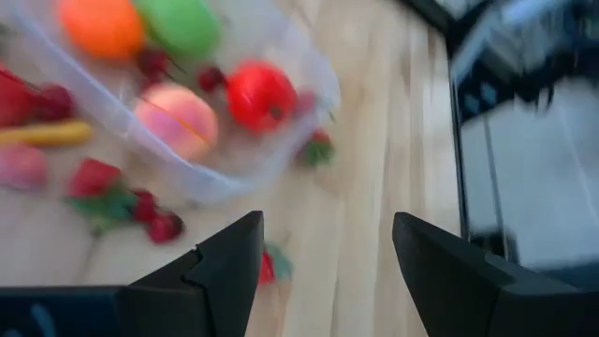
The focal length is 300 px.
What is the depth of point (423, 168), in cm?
40.5
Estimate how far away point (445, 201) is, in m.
0.41
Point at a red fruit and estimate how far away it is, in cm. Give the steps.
Pixel: (96, 176)
Edge pixels: (89, 194), (101, 162)
Size in the image = √((101 − 89)² + (194 − 162)²) = 34 px
Real size ≈ 2.1 cm
Depth = focal length × real size ÷ size in the image = 300 × 2.1 ÷ 34 = 18.5 cm
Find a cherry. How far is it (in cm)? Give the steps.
Pixel: (52, 99)
Edge pixels: (54, 84), (54, 120)
Size in the image = 120 − 84 = 36 px
Real size ≈ 2.3 cm
Depth = focal length × real size ÷ size in the image = 300 × 2.3 ÷ 36 = 19.2 cm
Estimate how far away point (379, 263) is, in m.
0.31
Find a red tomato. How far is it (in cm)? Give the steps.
Pixel: (263, 97)
Edge pixels: (244, 64), (275, 127)
Size in the image = √((275 − 244)² + (127 − 64)²) = 70 px
Real size ≈ 5.8 cm
Depth = focal length × real size ÷ size in the image = 300 × 5.8 ÷ 70 = 24.9 cm
